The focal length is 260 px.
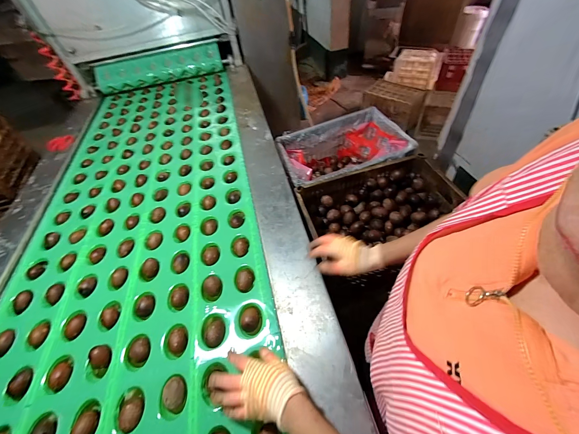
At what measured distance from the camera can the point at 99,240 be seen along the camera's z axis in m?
0.742

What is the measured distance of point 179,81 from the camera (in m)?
1.408

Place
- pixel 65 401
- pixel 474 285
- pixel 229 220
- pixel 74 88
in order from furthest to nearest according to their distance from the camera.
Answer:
pixel 74 88, pixel 229 220, pixel 65 401, pixel 474 285

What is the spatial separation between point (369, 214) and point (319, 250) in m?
0.351

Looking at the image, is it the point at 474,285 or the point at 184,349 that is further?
the point at 184,349

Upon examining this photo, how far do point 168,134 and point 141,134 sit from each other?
0.140 meters

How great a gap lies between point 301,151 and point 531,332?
96.4cm

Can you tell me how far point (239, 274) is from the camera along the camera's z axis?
0.625m

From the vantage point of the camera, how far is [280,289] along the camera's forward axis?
0.566m

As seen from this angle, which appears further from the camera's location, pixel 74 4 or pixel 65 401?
pixel 74 4

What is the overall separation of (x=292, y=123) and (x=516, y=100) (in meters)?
1.275

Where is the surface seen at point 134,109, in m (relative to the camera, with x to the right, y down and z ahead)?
(-0.769, -0.536, 1.273)

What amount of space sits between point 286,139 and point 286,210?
16.82 inches

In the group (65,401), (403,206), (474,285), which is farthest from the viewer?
(403,206)

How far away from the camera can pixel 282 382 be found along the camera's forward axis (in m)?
0.404

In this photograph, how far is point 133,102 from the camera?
1.312 m

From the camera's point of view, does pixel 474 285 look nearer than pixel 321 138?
Yes

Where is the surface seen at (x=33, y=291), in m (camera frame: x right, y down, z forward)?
(-0.653, 0.191, 0.653)

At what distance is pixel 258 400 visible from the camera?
1.315 feet

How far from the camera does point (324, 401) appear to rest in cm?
42.8

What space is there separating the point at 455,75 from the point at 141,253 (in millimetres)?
2601

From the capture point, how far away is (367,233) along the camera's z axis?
82.4 centimetres

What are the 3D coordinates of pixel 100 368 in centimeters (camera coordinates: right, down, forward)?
(-38.8, 31.2, 52.7)
